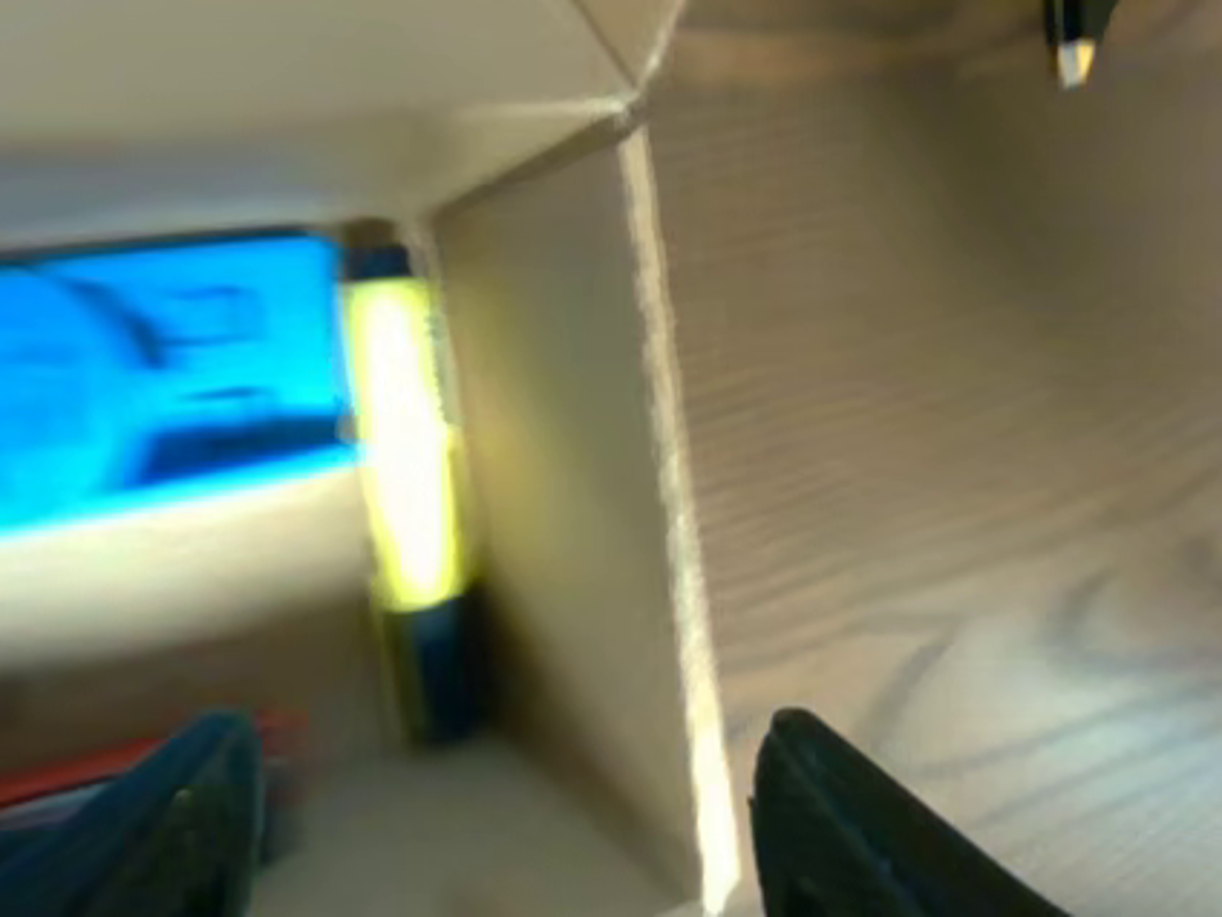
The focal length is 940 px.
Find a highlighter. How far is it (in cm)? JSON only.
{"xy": [407, 431], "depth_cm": 21.4}
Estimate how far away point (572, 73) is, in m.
0.14
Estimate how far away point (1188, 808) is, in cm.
36.8
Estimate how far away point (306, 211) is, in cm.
19.6
